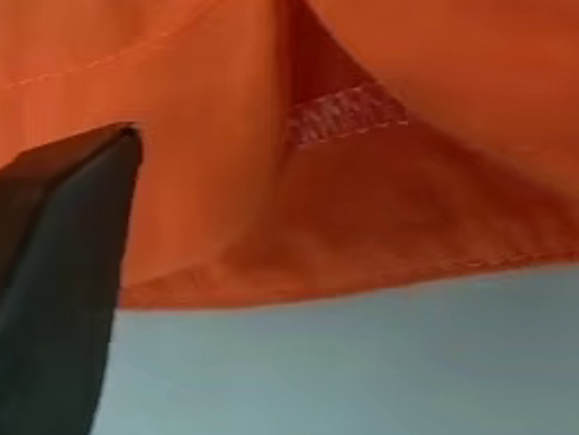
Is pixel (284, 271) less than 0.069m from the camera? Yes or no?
no
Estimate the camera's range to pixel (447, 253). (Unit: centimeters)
10.6cm
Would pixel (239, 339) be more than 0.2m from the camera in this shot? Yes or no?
no
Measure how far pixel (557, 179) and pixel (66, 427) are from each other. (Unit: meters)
0.054m
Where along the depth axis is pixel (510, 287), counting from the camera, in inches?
4.4in
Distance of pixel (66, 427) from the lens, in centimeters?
8.4cm
